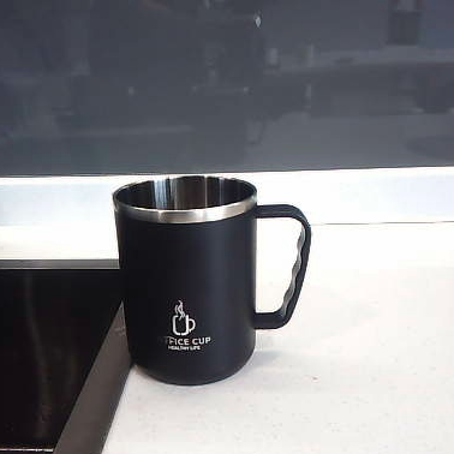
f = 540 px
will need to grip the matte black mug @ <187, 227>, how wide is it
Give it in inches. 4.3 in.
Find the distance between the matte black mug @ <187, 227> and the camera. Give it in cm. 28.4 cm.
